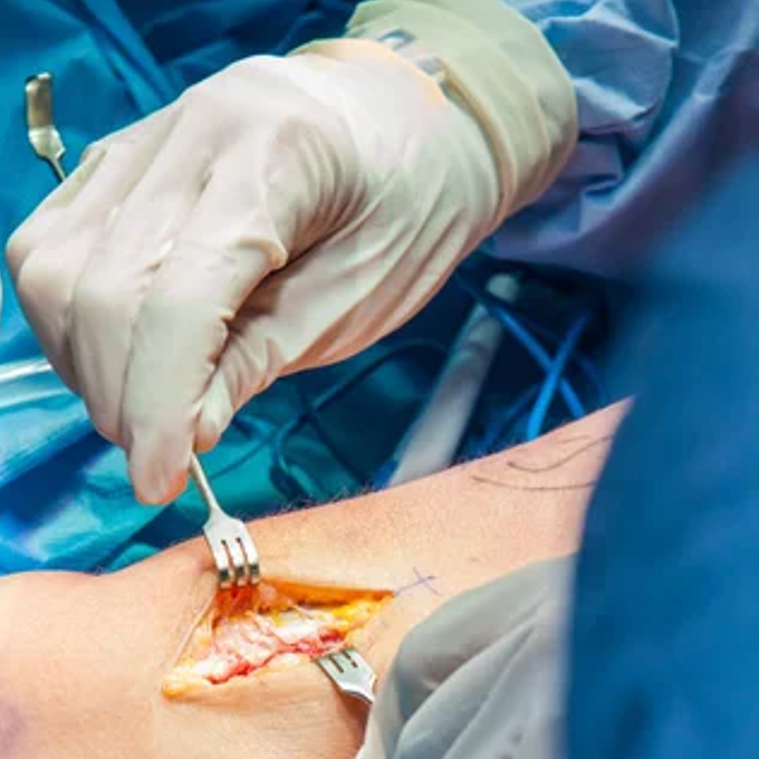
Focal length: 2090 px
Looking at this photo, what's the depth of the surgical glove seen at [282, 219]? [inches] Just the number. -> 21.8
Guess how far the white glove cuff is from the lens. [inches] Just the number. -> 23.9
Guess how far point [190, 142] is from the lens. [inches] Just the number. -> 22.3
